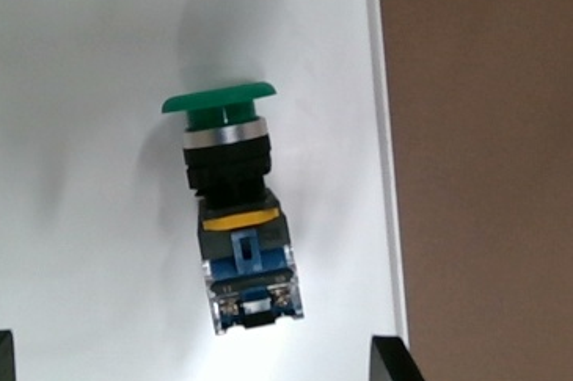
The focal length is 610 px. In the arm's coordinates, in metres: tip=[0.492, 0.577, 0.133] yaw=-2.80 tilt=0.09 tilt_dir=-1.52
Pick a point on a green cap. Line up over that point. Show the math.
Green cap: at (222, 107)
Where the gripper would land: (204, 269)
Gap right in the picture ≈ 0.008 m
Gap up in the picture ≈ 0.066 m
Picture right, in the arm's axes = (cos(yaw), sin(yaw)) = (cos(-2.80), sin(-2.80)) = (-0.942, -0.335)
Picture up, in the arm's axes = (-sin(yaw), cos(yaw)) = (0.335, -0.942)
Move = gap right · picture right + gap up · picture up = 0.008 · (-0.942, -0.335) + 0.066 · (0.335, -0.942) = (0.015, -0.065) m
Target = tip + move = (0.492, 0.577) + (0.015, -0.065) = (0.507, 0.512) m
Distance to move = √(0.015² + (-0.065)²) = 0.067 m
Lined up before the move (within 0.02 m)? 0.067 ≥ 0.02, so no
